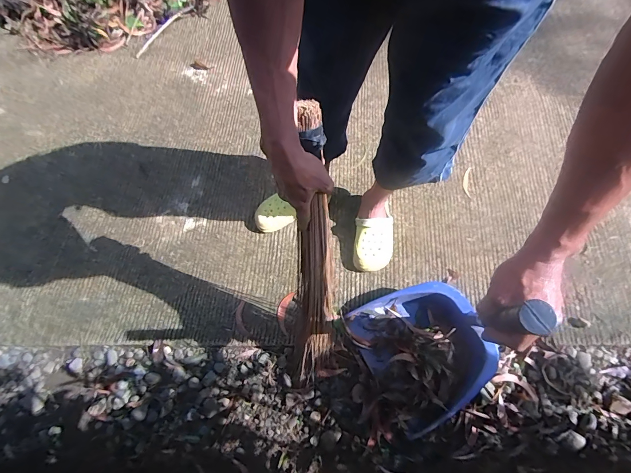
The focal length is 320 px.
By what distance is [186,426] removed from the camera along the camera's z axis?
0.80 meters

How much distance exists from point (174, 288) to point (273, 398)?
0.42 m

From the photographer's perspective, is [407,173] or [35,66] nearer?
[407,173]

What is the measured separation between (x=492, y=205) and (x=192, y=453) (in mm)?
1063

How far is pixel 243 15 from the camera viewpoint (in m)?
0.34

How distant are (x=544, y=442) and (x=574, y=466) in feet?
0.32

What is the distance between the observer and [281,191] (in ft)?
1.53

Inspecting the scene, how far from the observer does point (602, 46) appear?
1.32 metres

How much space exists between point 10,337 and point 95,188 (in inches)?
19.77

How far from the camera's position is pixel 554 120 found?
1.13 meters

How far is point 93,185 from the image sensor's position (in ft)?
3.62

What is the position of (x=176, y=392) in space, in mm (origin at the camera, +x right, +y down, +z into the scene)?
(-358, 401, 827)

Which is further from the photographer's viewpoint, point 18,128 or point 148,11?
point 148,11

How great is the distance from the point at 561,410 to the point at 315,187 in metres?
0.81

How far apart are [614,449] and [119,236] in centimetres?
141.1

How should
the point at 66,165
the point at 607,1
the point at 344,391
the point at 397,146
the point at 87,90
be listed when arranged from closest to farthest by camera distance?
1. the point at 397,146
2. the point at 344,391
3. the point at 66,165
4. the point at 87,90
5. the point at 607,1

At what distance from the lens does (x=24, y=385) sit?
86.9 cm

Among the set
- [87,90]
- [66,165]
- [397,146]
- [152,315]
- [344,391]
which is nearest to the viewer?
[397,146]

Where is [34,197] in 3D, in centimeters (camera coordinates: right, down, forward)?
(-94.4, -13.0, 108.0)

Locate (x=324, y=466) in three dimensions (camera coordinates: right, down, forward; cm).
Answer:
(2.1, 54.1, 75.8)

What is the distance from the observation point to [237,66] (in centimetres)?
127.6

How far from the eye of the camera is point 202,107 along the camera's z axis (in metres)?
1.21

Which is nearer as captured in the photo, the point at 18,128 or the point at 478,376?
the point at 478,376
